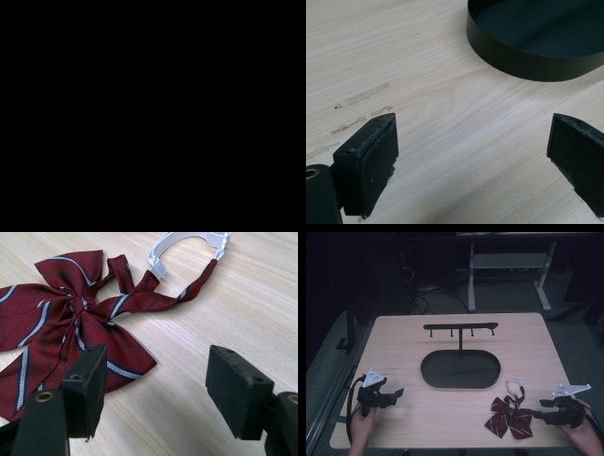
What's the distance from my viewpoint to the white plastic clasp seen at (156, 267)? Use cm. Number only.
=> 14.5
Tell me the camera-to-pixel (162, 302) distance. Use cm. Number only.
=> 14.5
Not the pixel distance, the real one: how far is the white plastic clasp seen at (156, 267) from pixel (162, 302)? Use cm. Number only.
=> 2.5
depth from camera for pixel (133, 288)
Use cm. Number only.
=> 15.5
